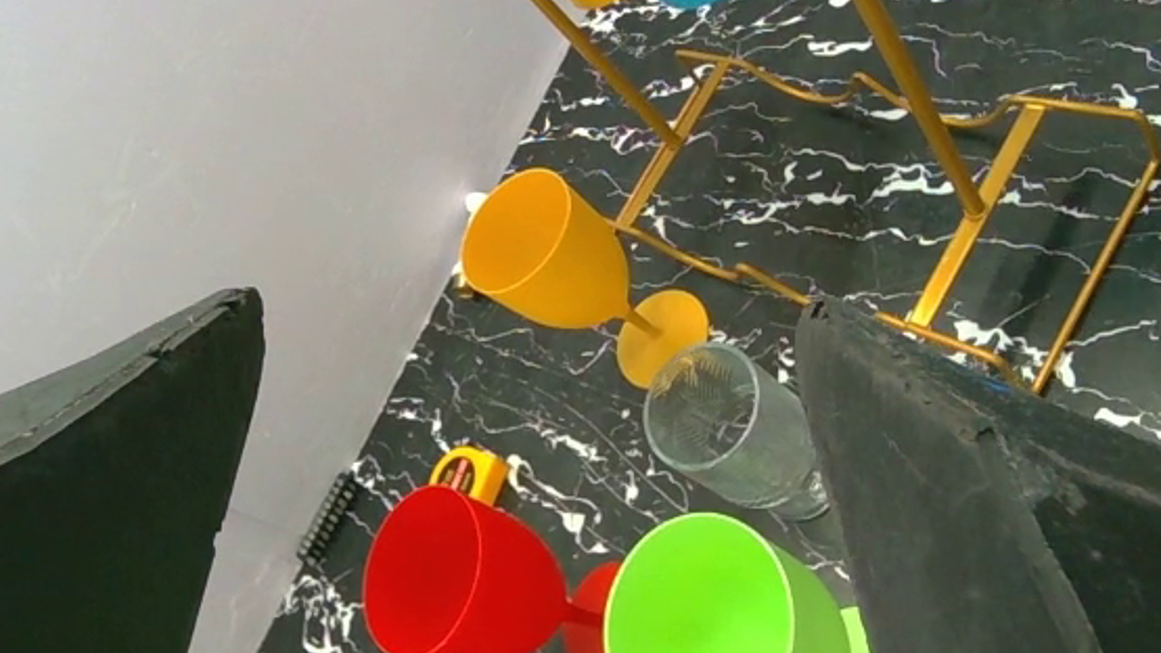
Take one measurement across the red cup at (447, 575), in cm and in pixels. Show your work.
Actual size ≈ 10.4 cm
Endpoints: (367, 567), (565, 589)
Apparent size = √((565 − 367)² + (589 − 567)²) = 199 px
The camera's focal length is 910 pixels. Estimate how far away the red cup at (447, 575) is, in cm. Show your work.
Depth = focal length × actual size ÷ apparent size = 910 × 10.4 ÷ 199 = 47.6 cm
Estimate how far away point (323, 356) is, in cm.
76.4
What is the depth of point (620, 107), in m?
0.801
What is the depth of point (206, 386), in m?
0.126
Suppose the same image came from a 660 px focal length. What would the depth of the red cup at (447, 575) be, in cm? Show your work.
Depth = focal length × actual size ÷ apparent size = 660 × 10.4 ÷ 199 = 34.5 cm
